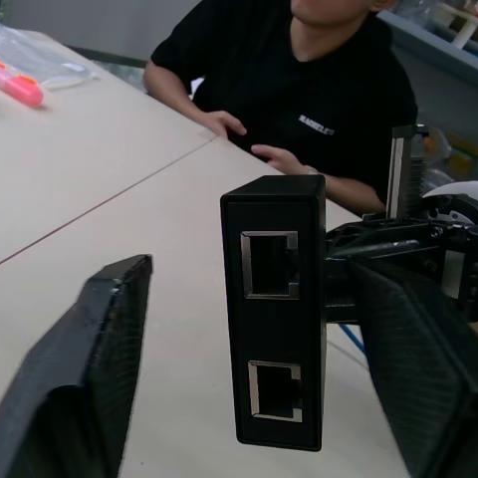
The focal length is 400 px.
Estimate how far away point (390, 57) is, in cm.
81.9
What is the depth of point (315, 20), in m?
0.753
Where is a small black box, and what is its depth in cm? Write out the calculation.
Location: (273, 218)
Edge pixels: (228, 314), (323, 313)
Size in the image = sqrt((323 - 228)**2 + (314 - 313)**2) = 95 px
True size ~ 2.3 cm
Distance = focal length * true size / size in the image = 400 * 2.3 / 95 = 9.7 cm
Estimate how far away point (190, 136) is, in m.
0.619
